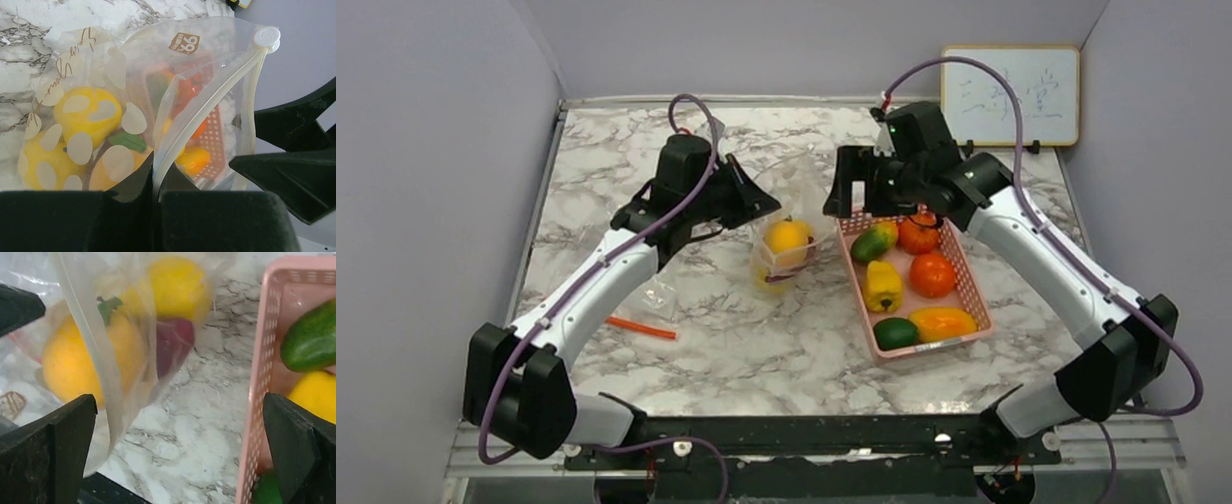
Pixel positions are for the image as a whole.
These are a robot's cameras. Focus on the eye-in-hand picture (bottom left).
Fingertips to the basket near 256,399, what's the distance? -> Roughly 6.1 in
